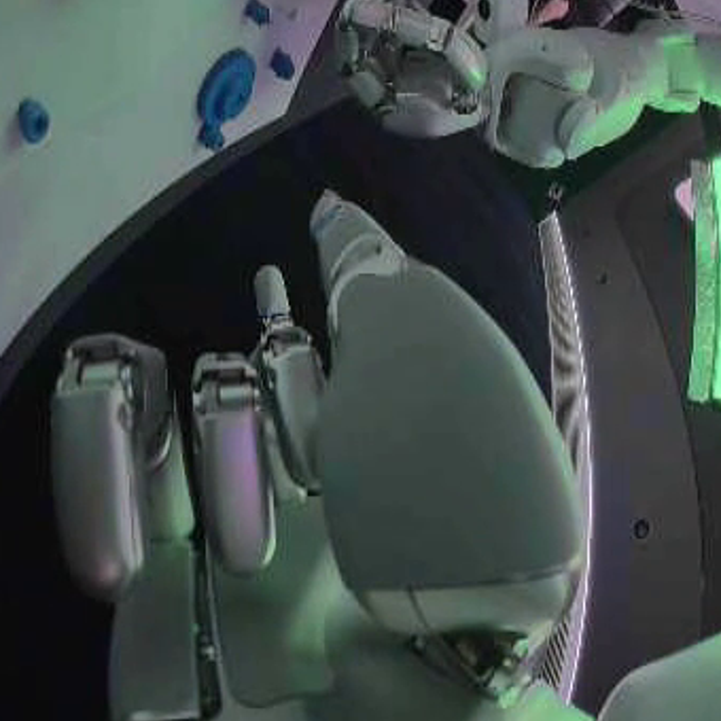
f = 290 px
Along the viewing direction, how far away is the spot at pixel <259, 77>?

Somewhere near 21.9 cm.

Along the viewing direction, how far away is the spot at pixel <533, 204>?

Somewhere near 226.2 cm.

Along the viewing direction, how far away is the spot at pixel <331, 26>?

Somewhere near 24.7 cm.

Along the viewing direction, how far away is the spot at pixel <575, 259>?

Somewhere near 176.3 cm.

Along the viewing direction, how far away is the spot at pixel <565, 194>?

Somewhere near 211.5 cm.

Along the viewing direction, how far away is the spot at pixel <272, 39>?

Somewhere near 18.6 cm.

